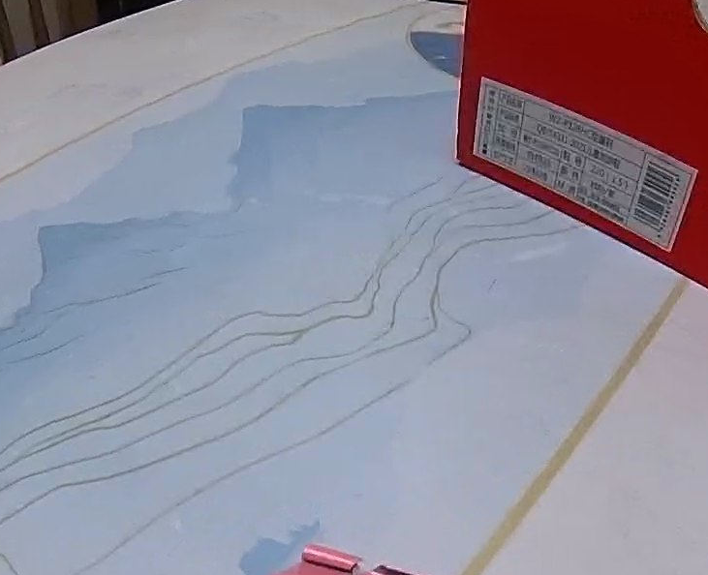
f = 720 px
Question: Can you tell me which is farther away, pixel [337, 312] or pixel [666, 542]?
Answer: Pixel [337, 312].

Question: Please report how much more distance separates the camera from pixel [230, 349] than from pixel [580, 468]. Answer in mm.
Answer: 38 millimeters.

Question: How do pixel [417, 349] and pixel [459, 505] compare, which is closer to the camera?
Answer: Pixel [459, 505].

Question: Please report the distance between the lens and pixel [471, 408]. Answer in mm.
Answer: 214 millimeters.

